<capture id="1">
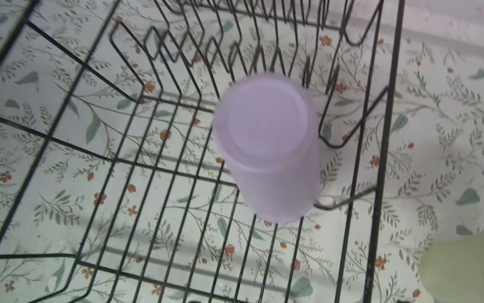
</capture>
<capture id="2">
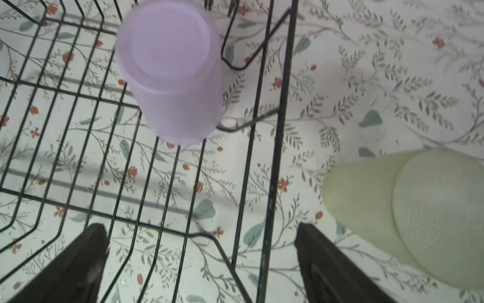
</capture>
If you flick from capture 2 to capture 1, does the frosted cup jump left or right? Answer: right
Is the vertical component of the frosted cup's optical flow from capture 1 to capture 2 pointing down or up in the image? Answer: up
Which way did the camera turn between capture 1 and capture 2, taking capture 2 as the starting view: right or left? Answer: left
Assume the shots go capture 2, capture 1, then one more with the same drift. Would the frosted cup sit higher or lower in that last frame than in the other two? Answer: lower
